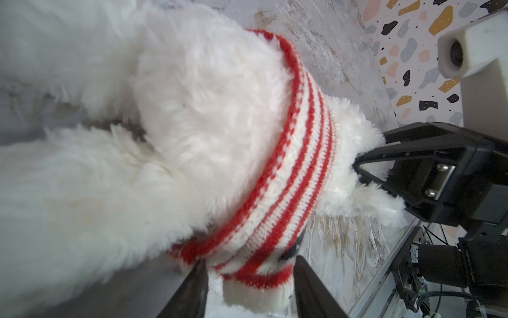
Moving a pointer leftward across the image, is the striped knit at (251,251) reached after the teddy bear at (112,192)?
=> no
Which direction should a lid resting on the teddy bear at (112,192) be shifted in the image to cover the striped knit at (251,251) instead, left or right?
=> right
